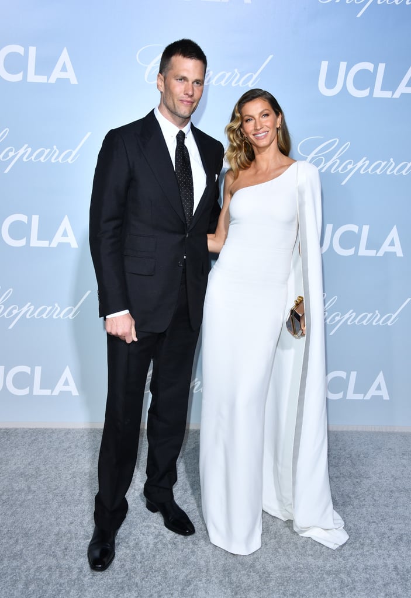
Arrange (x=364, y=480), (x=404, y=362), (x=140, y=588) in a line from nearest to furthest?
(x=140, y=588) → (x=364, y=480) → (x=404, y=362)

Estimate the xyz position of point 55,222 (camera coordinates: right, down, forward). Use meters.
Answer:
(-0.76, -0.39, 2.94)

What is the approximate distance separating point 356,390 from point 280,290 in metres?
1.30

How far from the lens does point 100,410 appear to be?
3162 mm

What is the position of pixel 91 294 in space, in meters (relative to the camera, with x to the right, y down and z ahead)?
(-0.60, -0.03, 3.04)

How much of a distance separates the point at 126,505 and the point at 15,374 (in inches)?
45.6

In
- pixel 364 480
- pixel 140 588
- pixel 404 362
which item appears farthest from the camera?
pixel 404 362

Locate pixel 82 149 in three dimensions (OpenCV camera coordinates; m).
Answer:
(-0.61, -0.74, 2.88)

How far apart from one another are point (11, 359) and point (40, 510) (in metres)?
0.96

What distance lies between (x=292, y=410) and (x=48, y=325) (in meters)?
1.40

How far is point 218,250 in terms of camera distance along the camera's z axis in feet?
8.27

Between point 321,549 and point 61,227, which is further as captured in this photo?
point 61,227

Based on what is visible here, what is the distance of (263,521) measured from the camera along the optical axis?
2404mm

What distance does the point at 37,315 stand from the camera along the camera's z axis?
3035 millimetres

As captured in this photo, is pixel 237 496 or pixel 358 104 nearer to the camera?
pixel 237 496

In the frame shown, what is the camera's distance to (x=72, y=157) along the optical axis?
2883 mm

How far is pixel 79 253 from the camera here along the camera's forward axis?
298 centimetres

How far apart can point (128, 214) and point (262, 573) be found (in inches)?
54.2

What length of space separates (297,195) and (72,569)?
1.56 metres

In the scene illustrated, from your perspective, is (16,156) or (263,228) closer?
(263,228)

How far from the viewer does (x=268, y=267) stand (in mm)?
2221

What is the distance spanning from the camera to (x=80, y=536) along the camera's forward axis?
86.4 inches

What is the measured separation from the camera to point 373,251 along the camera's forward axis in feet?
10.3
